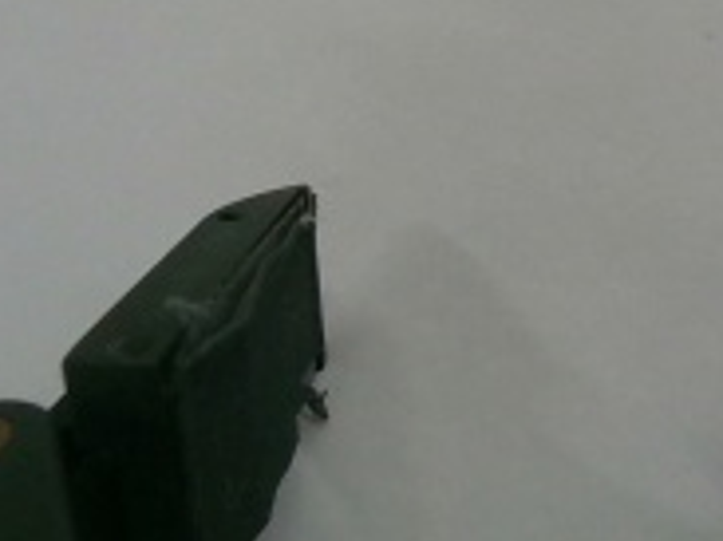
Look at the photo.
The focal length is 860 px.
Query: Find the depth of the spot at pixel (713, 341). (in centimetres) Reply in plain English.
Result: Measured from the camera, the spot at pixel (713, 341) is 10.4 cm away.
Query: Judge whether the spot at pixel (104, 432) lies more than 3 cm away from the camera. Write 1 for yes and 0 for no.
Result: 1
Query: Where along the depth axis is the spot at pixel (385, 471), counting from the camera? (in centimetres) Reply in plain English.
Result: The range from the camera to the spot at pixel (385, 471) is 10.6 cm.
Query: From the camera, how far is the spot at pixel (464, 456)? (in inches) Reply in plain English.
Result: The distance between the lens and the spot at pixel (464, 456) is 4.1 in.
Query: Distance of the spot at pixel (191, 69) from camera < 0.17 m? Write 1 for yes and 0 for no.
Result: 1
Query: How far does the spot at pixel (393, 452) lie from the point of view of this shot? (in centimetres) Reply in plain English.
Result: Looking through the camera, the spot at pixel (393, 452) is about 10.7 cm away.
